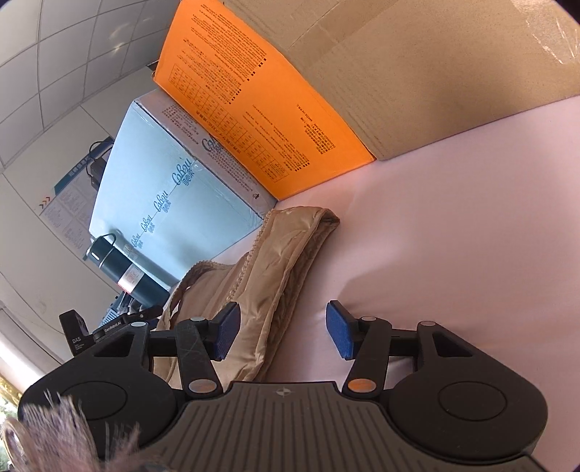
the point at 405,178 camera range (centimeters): 20.2
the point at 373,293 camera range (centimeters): 15.1
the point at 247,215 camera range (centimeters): 40.4
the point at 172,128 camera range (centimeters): 33.8
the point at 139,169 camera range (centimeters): 39.4
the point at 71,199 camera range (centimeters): 204.6
